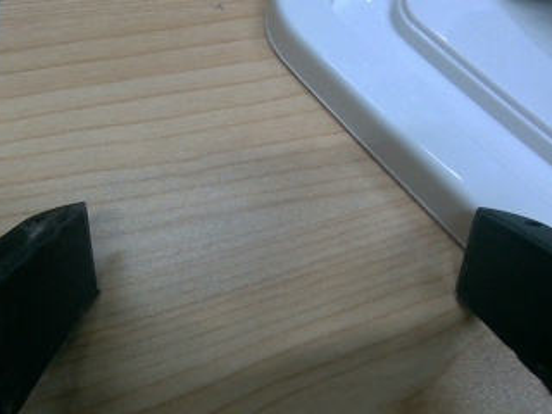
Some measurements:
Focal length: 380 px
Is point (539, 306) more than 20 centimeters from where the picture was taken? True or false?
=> False.
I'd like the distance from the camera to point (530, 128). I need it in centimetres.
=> 12.3 centimeters.
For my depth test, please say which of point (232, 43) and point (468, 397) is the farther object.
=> Point (232, 43).
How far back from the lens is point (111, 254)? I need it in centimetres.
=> 10.1 centimeters.
